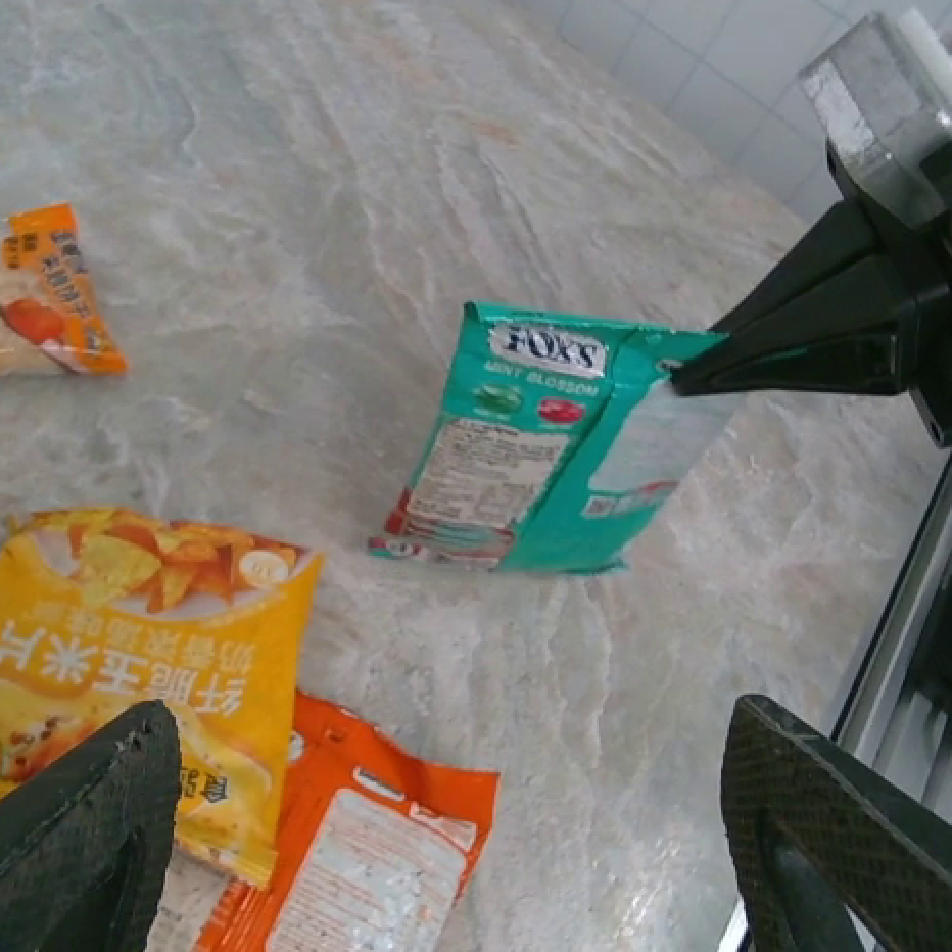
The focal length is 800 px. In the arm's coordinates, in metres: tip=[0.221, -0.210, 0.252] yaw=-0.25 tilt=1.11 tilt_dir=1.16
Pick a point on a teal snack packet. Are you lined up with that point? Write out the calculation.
Teal snack packet: pixel (550, 446)
Where the gripper would land, going straight down: (248, 918)
Error right in the image ≈ 0.081 m
Error up in the image ≈ 0.151 m
Image right, in the arm's axes = (cos(yaw), sin(yaw)) = (cos(-0.25), sin(-0.25)) = (0.969, -0.247)
Image up, in the arm's axes = (-sin(yaw), cos(yaw)) = (0.247, 0.969)
Move = error right × image right + error up × image up = 0.081 × (0.969, -0.247) + 0.151 × (0.247, 0.969) = (0.116, 0.126) m
Target = tip + move = (0.221, -0.210) + (0.116, 0.126) = (0.337, -0.084) m
Length of the move = √(0.116² + 0.126²) = 0.171 m
Lined up (within 0.02 m)? 0.171 ≥ 0.02, so no
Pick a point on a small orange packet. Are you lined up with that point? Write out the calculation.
Small orange packet: pixel (21, 295)
Where the gripper would land, going straight down: (248, 918)
Error right in the image ≈ -0.140 m
Error up in the image ≈ 0.252 m
Image right, in the arm's axes = (cos(yaw), sin(yaw)) = (cos(-0.25), sin(-0.25)) = (0.969, -0.247)
Image up, in the arm's axes = (-sin(yaw), cos(yaw)) = (0.247, 0.969)
Move = error right × image right + error up × image up = -0.140 × (0.969, -0.247) + 0.252 × (0.247, 0.969) = (-0.073, 0.279) m
Target = tip + move = (0.221, -0.210) + (-0.073, 0.279) = (0.148, 0.069) m
Length of the move = √((-0.073)² + 0.279²) = 0.288 m
Lined up (within 0.02 m)? 0.288 ≥ 0.02, so no
